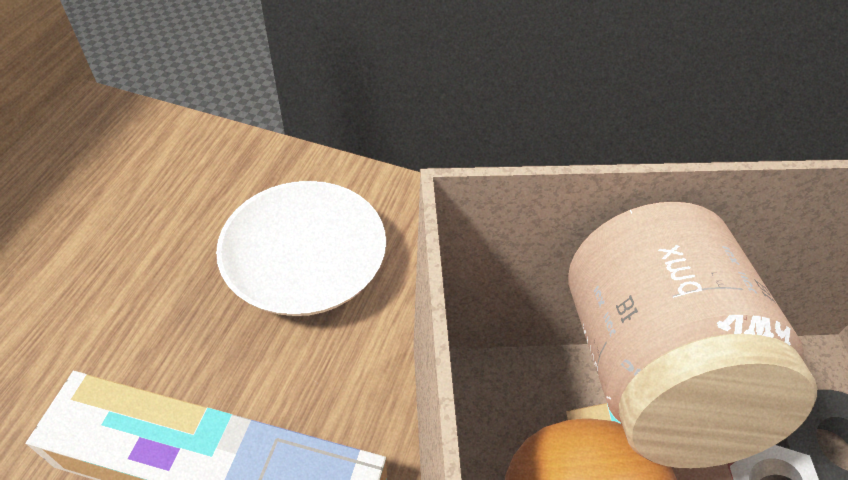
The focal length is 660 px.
> Between the jar at pixel (688, 338) and the point at (378, 368), which is at greater depth? Reply in plain English.
Out of the jar at pixel (688, 338) and the point at (378, 368), the one further from the camera is the point at (378, 368).
> How far away from the viewer does the bowl at pixel (301, 248) sit (m)? Reply in plain English.
Along the camera's viewing axis, the bowl at pixel (301, 248) is 0.49 meters out.
> Depth to the point at (39, 106), please. Report lengths in m. Reply in plain English.
The estimated depth of the point at (39, 106) from the camera is 0.57 meters.
> Range to the point at (474, 73) (m)? Reply in plain English.
Measured from the camera, the point at (474, 73) is 0.87 meters away.
